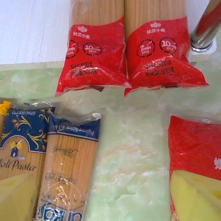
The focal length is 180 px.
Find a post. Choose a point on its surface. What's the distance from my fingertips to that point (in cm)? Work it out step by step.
Where the fingertips would meet: pixel (103, 181), depth ≈ 9.3 cm
Post: pixel (209, 23), depth ≈ 18.2 cm
Ahead = object depth - fingertip depth = 18.2 - 9.3 = 8.9 cm
Right of the fingertips ≈ 11.1 cm
Down from the fingertips ≈ -12.7 cm
Straight-line distance = √(ahead² + right² + down²) = √(8.9² + 11.1² + (-12.7)²) = 19.1 cm
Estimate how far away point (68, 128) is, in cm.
25.1
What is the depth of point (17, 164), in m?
0.251
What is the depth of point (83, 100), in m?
0.295
